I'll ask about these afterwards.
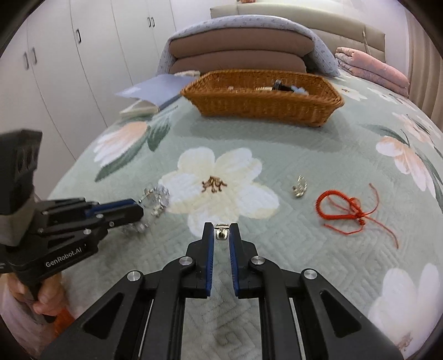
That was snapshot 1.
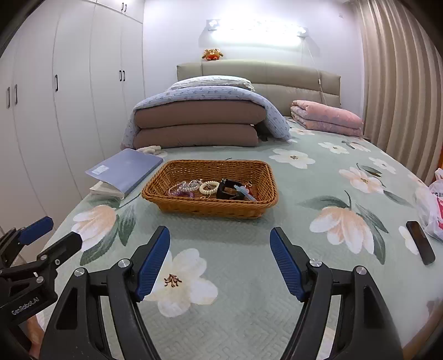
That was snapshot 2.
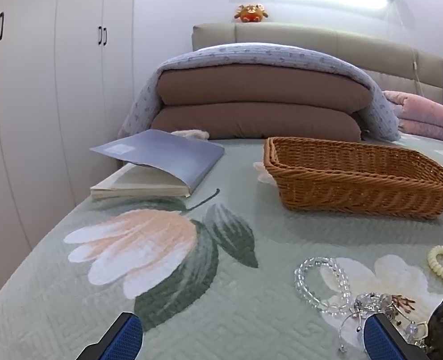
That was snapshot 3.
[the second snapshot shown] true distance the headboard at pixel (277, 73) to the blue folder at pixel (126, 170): 1674 mm
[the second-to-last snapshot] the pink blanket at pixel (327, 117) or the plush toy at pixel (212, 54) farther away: The plush toy
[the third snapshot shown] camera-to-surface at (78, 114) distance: 1333 mm
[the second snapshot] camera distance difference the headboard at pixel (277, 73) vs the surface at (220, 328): 1243 mm
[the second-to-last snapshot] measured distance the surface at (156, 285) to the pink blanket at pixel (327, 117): 1432 mm
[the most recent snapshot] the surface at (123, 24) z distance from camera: 1696 mm
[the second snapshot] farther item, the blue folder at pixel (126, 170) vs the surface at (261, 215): The blue folder at pixel (126, 170)
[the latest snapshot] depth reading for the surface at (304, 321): 169 mm
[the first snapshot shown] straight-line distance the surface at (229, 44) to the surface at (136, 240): 731 mm
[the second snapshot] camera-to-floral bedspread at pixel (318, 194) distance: 415 mm
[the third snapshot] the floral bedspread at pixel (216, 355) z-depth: 148 mm
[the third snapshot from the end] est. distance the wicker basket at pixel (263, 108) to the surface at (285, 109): 36 mm
